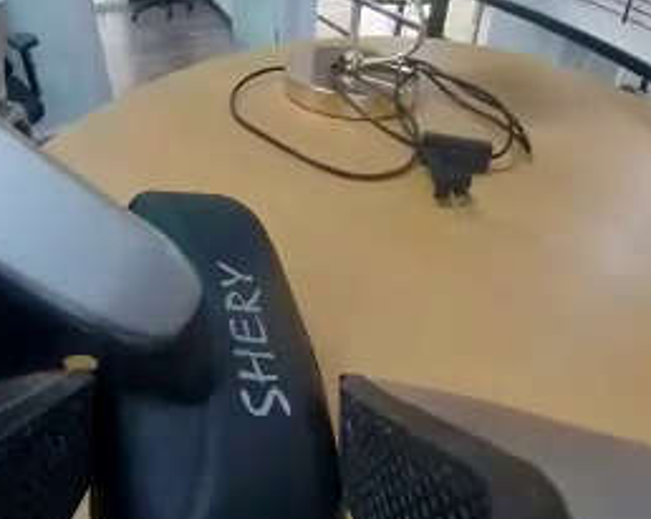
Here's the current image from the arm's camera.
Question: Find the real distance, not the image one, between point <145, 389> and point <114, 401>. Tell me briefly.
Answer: The Euclidean distance from point <145, 389> to point <114, 401> measures 1.0 centimetres.

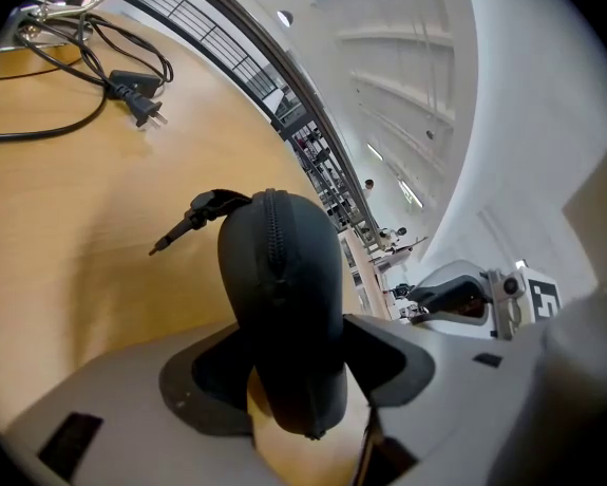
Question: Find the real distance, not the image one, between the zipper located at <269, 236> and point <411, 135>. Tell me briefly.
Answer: The Euclidean distance from the zipper located at <269, 236> to point <411, 135> measures 502.3 centimetres.

